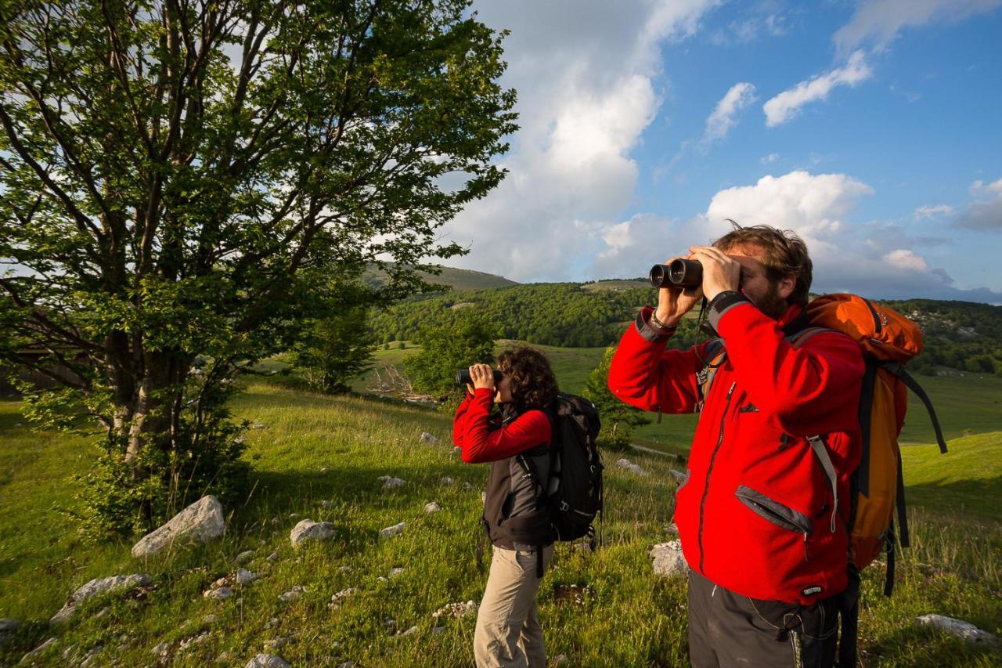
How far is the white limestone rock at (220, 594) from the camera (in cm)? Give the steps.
Edge pixels: (203, 593), (234, 593)
Actual size ≈ 34.1 cm
Size in the image = 234 − 203 = 31 px
Focal length ≈ 420 px
Distance = focal length × actual size / size in the image = 420 × 34.1 / 31 = 462.0 cm
